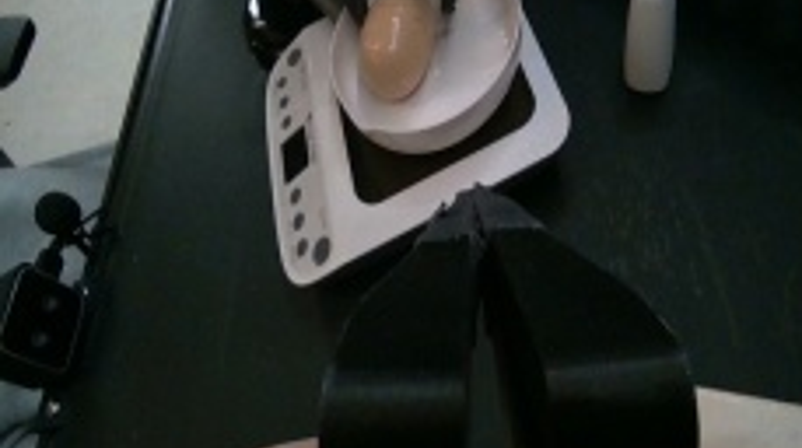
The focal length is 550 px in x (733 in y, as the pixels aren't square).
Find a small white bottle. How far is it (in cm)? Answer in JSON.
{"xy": [646, 29], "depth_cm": 30.3}
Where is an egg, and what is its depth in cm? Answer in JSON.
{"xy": [401, 36], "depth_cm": 30.2}
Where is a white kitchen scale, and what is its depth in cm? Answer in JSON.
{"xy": [390, 218], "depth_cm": 29.5}
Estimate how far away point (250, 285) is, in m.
0.332
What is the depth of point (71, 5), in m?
1.653
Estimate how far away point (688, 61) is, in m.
0.336
